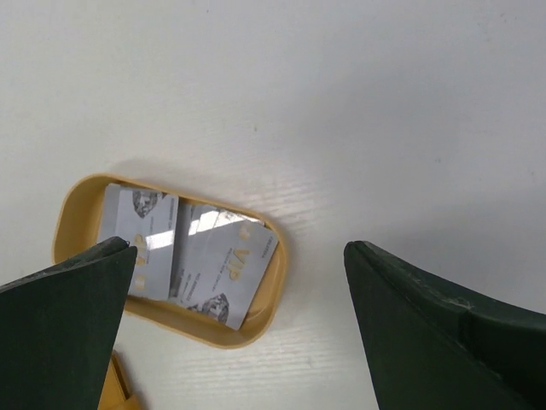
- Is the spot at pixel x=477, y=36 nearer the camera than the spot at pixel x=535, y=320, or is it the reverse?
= spot at pixel x=535, y=320
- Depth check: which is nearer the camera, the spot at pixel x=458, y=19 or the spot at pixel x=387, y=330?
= spot at pixel x=387, y=330
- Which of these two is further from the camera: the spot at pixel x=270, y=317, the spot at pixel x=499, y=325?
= spot at pixel x=270, y=317
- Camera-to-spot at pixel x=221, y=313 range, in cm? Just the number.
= 29.5
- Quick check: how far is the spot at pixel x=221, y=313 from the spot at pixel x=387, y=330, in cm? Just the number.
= 20.6
